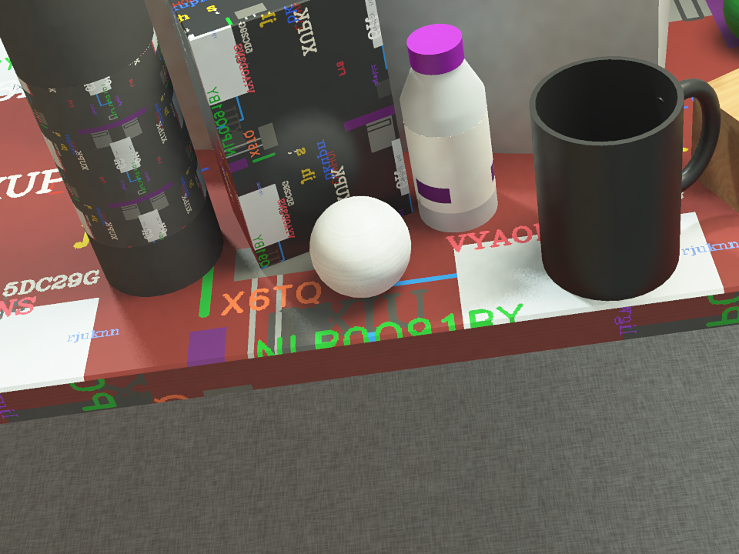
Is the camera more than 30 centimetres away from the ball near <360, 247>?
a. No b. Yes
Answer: b
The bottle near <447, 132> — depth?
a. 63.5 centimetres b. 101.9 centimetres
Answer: a
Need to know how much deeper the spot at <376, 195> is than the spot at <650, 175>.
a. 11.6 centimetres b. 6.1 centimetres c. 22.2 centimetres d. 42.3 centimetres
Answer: a
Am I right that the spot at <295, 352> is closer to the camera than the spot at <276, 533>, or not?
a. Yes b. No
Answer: a
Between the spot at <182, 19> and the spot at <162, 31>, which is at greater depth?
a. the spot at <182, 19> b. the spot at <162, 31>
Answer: b
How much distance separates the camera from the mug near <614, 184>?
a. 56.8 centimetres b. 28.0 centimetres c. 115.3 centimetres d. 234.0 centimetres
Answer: a
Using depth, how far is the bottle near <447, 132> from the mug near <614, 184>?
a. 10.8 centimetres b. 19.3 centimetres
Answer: a
